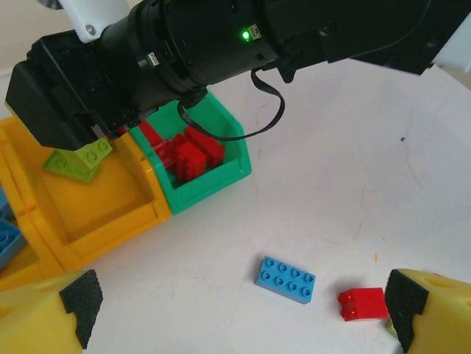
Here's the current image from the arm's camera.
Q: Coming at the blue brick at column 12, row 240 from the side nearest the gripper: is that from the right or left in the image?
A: right
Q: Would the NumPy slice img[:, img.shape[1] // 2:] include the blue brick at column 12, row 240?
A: no
